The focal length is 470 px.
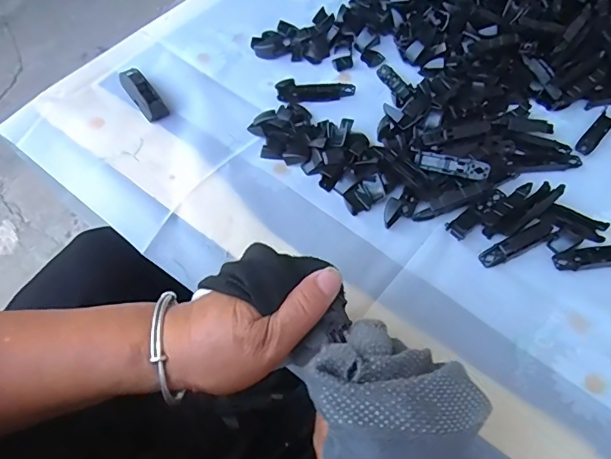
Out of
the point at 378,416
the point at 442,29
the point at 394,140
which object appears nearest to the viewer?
the point at 378,416

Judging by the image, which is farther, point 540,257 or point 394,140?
point 394,140

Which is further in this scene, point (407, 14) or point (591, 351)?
point (407, 14)

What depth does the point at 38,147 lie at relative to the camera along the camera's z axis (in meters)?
0.441

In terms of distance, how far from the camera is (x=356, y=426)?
0.220m

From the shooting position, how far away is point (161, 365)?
0.826 ft

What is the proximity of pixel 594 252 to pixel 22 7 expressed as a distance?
4.826ft

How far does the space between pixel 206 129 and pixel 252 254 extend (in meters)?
0.215

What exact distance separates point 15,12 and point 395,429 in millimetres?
1477

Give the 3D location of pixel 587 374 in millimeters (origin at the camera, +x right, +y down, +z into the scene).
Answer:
(196, 100, 325)

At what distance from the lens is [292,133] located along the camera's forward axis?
1.430 feet

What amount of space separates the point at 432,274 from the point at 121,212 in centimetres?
27.1

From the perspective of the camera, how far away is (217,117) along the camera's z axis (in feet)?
1.494

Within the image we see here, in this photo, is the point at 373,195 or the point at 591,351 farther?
the point at 373,195

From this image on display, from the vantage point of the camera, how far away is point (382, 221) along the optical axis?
39.3 centimetres

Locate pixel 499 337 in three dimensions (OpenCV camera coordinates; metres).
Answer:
(0.142, 0.079, 0.342)

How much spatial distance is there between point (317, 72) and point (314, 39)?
1.73 inches

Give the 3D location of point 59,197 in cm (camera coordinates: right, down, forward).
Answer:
(-48.1, -6.2, 91.2)

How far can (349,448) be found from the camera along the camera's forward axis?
0.734 ft

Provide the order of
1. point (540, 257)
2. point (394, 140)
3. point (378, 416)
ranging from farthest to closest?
1. point (394, 140)
2. point (540, 257)
3. point (378, 416)

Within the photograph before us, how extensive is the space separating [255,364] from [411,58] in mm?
374

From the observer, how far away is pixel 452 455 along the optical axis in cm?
23.0

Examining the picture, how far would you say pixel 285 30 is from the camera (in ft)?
1.704
